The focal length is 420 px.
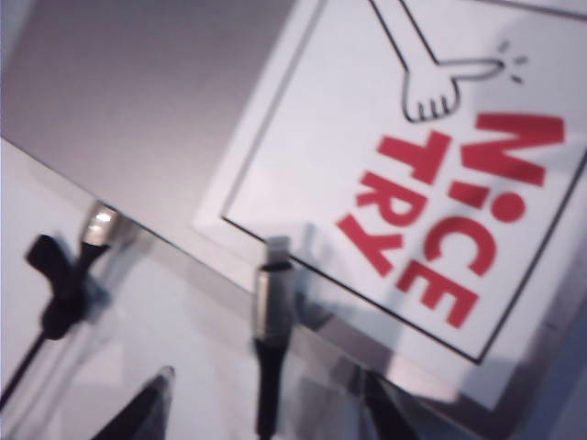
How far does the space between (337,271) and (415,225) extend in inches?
0.85

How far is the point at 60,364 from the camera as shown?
0.166 meters

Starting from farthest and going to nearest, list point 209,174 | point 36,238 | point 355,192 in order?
point 36,238 > point 209,174 > point 355,192

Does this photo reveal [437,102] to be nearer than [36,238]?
Yes

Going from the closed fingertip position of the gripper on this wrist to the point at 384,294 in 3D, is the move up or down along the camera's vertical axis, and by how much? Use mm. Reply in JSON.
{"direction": "up", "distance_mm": 21}

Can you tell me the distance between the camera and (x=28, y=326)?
17.9 centimetres

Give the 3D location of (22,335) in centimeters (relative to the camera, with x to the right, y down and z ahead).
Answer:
(-12.0, 4.9, 17.9)

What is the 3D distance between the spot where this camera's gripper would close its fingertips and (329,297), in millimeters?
26

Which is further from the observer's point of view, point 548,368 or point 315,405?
point 315,405

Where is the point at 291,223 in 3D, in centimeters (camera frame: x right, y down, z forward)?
(-0.3, 0.1, 11.1)

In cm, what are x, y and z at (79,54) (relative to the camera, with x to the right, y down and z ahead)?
(-8.6, -6.4, 16.1)

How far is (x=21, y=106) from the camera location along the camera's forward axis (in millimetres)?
172

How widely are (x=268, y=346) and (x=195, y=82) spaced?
85mm

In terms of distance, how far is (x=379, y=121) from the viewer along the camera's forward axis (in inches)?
4.14

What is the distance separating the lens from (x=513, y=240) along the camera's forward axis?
8.8 centimetres

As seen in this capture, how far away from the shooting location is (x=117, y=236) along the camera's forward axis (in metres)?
0.156

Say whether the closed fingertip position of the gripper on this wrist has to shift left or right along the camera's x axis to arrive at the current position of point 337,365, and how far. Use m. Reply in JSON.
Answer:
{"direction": "right", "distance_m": 0.020}

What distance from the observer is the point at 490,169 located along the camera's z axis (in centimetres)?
9.2

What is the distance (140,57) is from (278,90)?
6.0 cm

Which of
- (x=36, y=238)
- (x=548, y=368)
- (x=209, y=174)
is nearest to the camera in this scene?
(x=548, y=368)

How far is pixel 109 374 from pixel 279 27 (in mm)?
134

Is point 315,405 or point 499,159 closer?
point 499,159

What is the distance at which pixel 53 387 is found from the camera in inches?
6.53

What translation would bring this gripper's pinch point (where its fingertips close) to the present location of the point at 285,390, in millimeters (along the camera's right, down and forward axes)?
(5, 12, 27)

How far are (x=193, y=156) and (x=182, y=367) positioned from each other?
7.0 centimetres

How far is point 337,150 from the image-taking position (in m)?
0.109

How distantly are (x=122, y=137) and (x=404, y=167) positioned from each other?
0.321 ft
